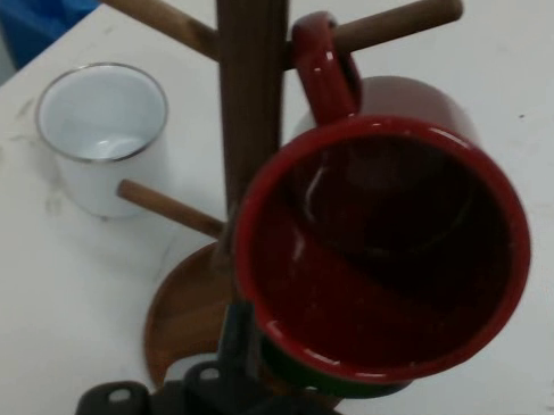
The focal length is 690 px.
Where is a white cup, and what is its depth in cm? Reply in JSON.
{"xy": [102, 113], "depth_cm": 48.9}
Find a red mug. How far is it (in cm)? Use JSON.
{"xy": [383, 246], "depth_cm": 30.3}
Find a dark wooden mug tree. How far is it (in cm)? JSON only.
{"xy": [249, 44], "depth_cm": 21.9}
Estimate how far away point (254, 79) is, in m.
0.229
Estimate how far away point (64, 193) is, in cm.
50.1
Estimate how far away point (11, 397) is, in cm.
43.2
